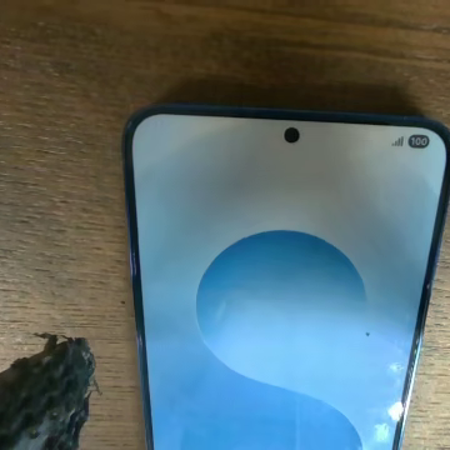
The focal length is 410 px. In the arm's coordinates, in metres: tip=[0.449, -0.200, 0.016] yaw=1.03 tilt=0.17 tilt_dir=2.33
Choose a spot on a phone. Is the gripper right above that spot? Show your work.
Phone: pixel (289, 200)
Going straight down, the gripper lands at: (280, 336)
Gap right in the image ≈ 0.002 m
Gap up in the image ≈ 0.037 m
Image right, in the arm's axes = (cos(yaw), sin(yaw)) = (cos(1.03), sin(1.03)) = (0.515, 0.857)
Image up, in the arm's axes = (-sin(yaw), cos(yaw)) = (-0.857, 0.515)
Move = gap right · image right + gap up · image up = 0.002 · (0.515, 0.857) + 0.037 · (-0.857, 0.515) = (-0.031, 0.021) m
Target = tip + move = (0.449, -0.200) + (-0.031, 0.021) = (0.418, -0.179) m
Distance to move = √((-0.031)² + 0.021²) = 0.037 m
Lined up (within 0.02 m)? 0.037 ≥ 0.02, so no
